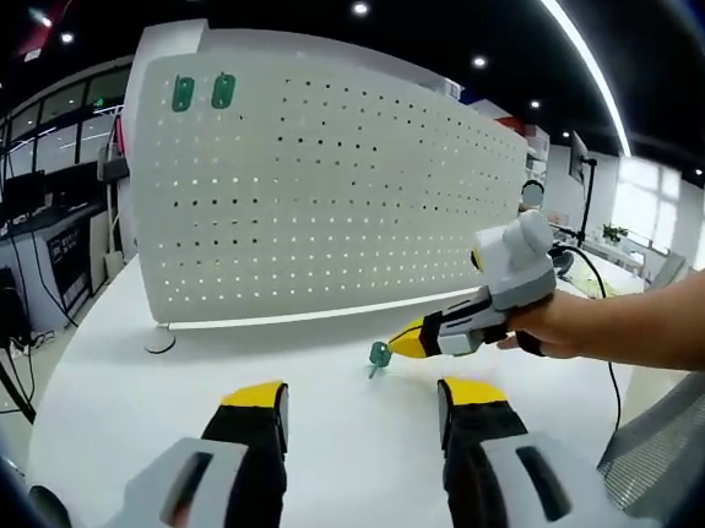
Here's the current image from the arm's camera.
- How far back from the lens is the surface at 287,243?
- 13.1 inches.
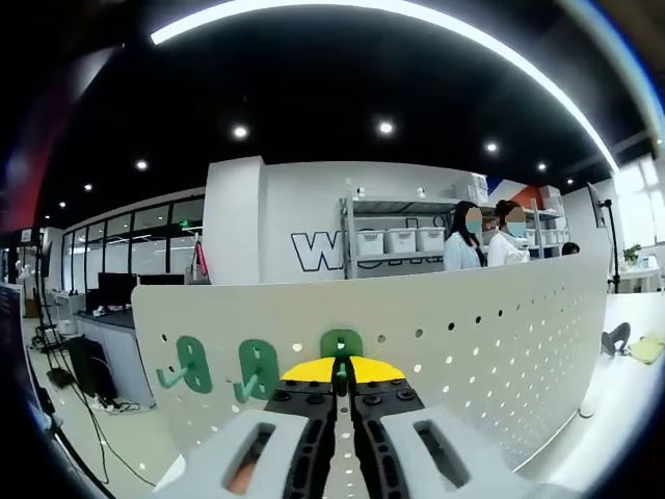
- How far back from the lens is the white perforated mounting plate at 488,333?
- 5.3 inches.
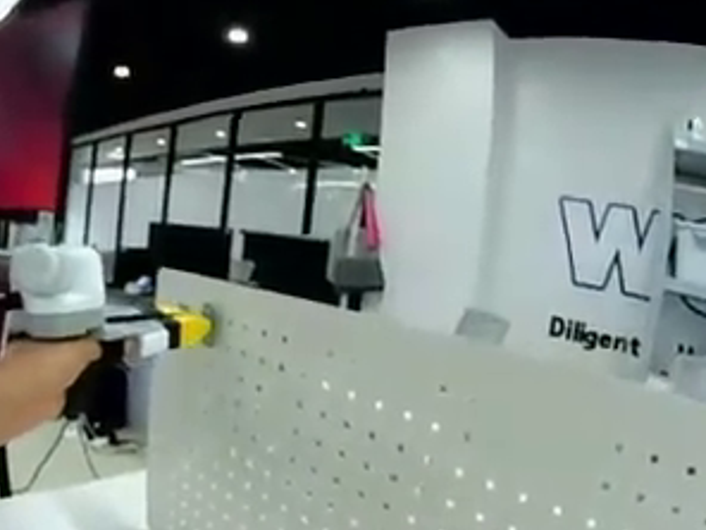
- How far back from the lens is the surface at 525,120?
- 106.8 inches.
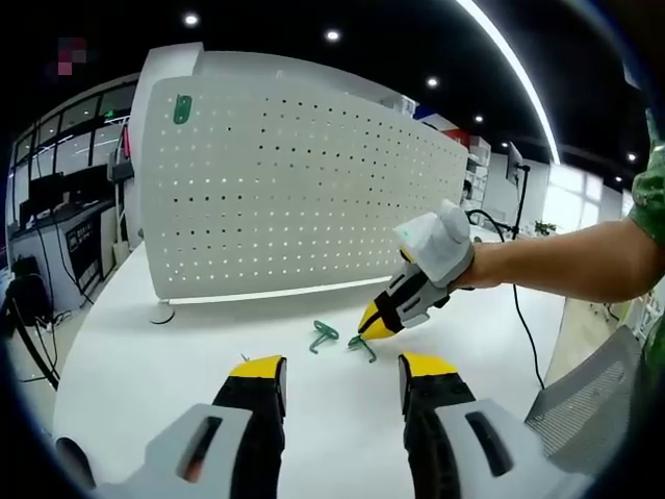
- How far back from the lens is the surface at 254,319?
- 12.6 inches.
